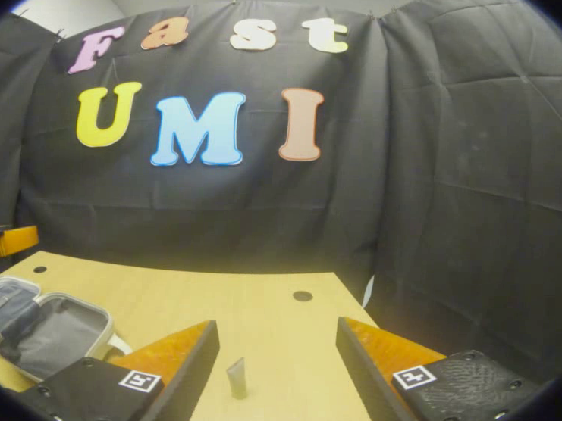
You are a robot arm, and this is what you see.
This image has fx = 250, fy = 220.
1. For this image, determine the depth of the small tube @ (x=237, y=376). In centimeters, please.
23.8 cm
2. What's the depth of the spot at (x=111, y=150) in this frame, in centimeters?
76.5 cm
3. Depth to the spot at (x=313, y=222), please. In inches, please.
34.2 in
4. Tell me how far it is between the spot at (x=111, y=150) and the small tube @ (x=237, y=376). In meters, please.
0.963 m
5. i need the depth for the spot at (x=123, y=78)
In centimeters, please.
73.2 cm
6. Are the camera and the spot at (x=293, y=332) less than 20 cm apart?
No
